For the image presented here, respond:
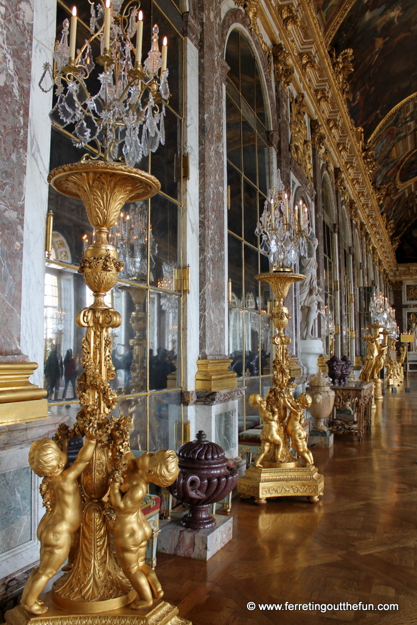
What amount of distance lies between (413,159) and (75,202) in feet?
95.7

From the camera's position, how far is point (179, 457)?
396 cm

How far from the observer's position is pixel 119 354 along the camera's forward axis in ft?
14.2

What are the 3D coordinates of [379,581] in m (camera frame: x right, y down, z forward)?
(1.11, 1.75, 3.26)

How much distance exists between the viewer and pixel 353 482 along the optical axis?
5.87m

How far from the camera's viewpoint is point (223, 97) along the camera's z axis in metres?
6.36

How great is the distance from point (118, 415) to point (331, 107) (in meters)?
12.4

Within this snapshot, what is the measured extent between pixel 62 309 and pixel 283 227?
268 centimetres

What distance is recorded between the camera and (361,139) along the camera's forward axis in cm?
1850

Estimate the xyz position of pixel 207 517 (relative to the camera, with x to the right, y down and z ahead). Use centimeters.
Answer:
(0, 158, 387)

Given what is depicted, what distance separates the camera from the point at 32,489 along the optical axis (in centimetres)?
288

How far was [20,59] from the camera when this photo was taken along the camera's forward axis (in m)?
2.95

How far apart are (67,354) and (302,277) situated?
2.81m

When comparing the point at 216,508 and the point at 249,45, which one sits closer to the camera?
the point at 216,508

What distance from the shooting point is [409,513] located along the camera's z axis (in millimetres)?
4730

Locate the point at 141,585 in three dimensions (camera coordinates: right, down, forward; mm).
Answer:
(-312, 1272, 2338)

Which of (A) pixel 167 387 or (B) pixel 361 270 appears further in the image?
(B) pixel 361 270

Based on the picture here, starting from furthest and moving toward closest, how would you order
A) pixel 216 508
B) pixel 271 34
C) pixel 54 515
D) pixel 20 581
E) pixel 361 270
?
pixel 361 270 → pixel 271 34 → pixel 216 508 → pixel 20 581 → pixel 54 515

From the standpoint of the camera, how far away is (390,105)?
20156 millimetres

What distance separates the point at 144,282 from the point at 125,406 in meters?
1.17

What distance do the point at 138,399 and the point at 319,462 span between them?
11.8 feet

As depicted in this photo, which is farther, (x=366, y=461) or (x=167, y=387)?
(x=366, y=461)

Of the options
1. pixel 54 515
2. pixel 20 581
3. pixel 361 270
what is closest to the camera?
pixel 54 515
